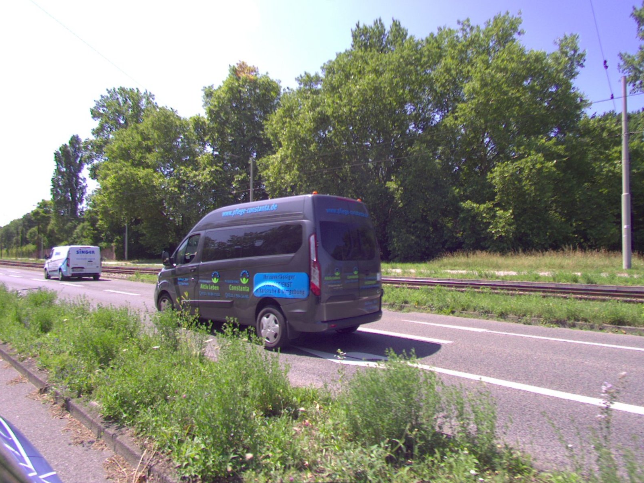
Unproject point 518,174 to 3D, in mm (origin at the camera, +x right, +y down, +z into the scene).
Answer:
(15339, -5044, 30901)

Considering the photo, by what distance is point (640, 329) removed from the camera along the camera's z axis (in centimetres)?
761

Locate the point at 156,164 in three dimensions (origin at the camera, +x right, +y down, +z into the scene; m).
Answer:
(-20.93, -9.42, 51.45)

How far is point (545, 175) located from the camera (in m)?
30.9

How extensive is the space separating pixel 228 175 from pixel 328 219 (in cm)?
4762

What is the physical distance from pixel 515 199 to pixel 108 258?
29.0 metres

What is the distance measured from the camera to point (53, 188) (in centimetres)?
7742

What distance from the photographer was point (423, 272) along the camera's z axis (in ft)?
18.3

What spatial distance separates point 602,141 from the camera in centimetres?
3270

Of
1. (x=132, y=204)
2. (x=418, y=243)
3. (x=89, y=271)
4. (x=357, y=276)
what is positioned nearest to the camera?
(x=357, y=276)

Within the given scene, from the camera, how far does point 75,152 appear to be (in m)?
78.4

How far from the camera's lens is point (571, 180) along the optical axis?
32999 millimetres

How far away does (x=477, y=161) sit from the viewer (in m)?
44.0

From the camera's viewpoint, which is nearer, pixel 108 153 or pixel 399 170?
pixel 399 170

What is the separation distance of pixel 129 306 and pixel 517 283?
47.9ft

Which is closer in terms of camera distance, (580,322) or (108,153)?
(580,322)

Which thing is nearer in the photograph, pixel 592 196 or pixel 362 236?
pixel 362 236

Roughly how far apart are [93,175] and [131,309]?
183 ft

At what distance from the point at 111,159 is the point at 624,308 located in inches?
2174

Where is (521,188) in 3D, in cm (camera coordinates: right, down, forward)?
(1613, -414, 3192)

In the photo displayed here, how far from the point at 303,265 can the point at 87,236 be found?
223 ft

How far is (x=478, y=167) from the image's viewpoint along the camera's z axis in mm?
44398

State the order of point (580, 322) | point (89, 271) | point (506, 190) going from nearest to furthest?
point (580, 322), point (89, 271), point (506, 190)
